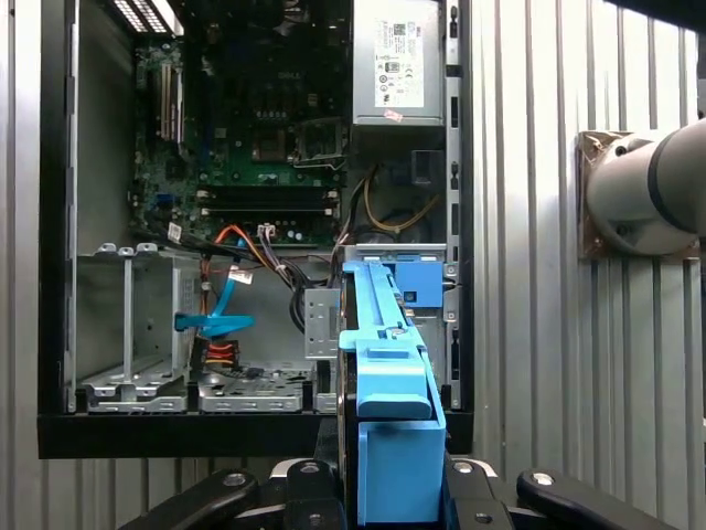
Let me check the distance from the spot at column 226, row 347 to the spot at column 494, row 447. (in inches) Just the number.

14.3

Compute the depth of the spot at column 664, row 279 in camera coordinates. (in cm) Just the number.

54.9

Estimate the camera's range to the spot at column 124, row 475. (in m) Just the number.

0.525

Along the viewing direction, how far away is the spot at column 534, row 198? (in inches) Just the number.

21.5

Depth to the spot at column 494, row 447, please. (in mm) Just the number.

540

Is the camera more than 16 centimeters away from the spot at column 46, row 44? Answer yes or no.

Yes

